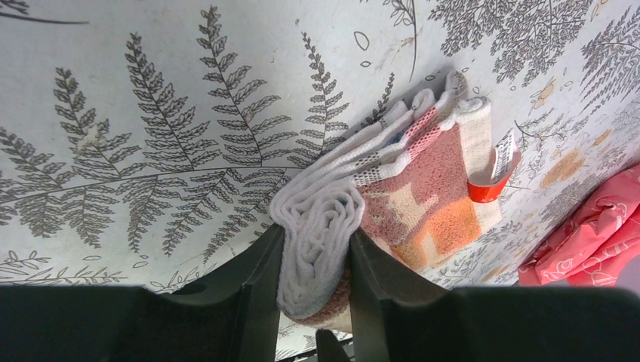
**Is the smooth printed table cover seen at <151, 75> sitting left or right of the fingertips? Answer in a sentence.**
Measured against the claw, the smooth printed table cover seen at <151, 75> lies left.

